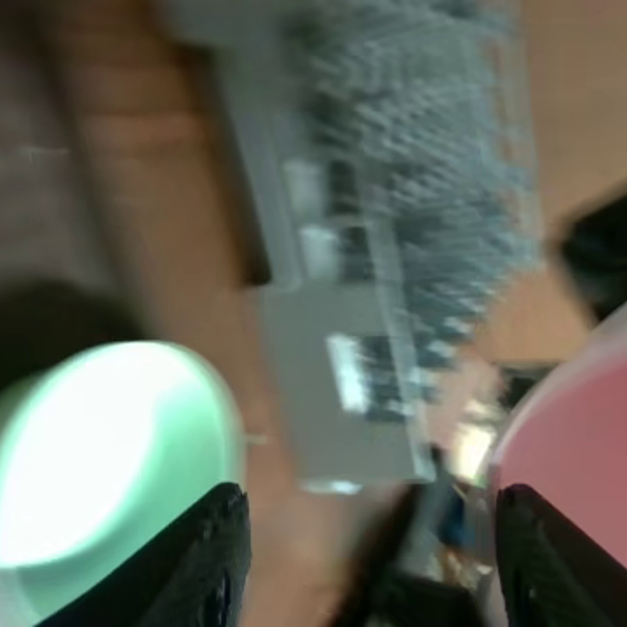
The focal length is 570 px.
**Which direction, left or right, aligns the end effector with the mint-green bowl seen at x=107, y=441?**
left

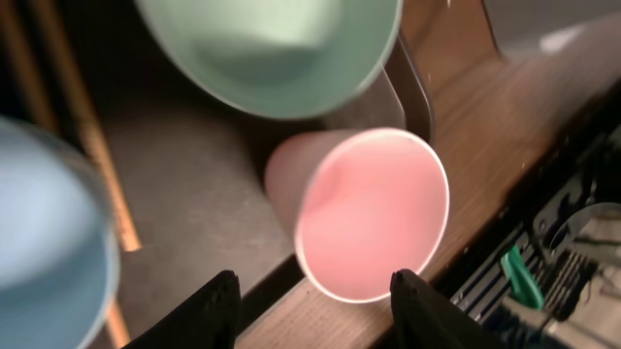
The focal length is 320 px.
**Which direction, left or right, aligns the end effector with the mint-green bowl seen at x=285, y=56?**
left

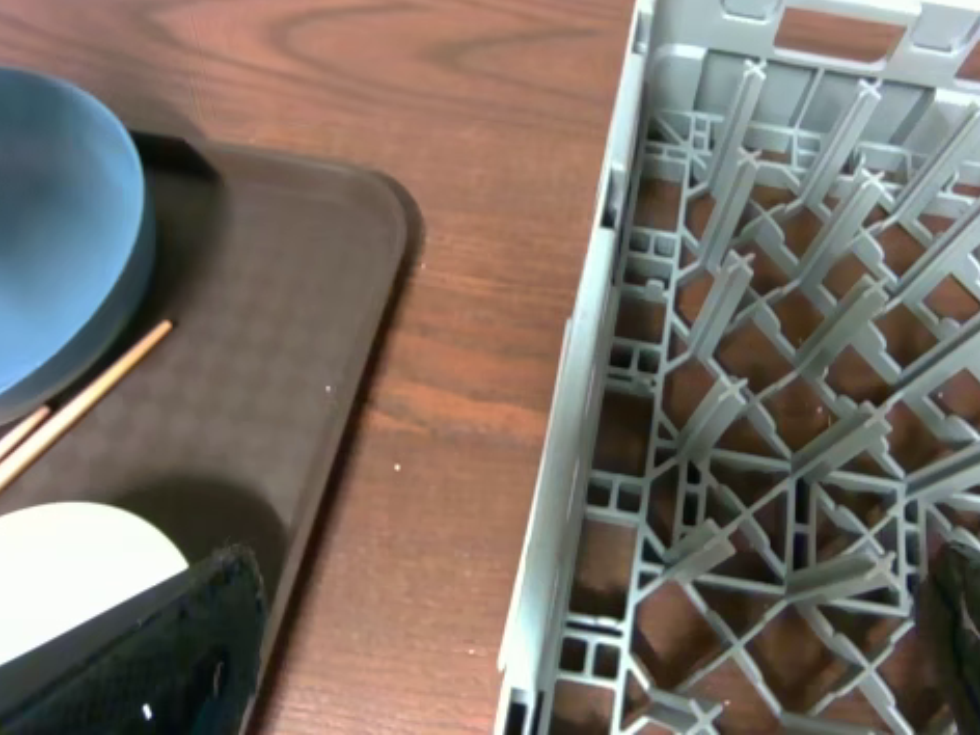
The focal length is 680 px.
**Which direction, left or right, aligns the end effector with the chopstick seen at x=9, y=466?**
left

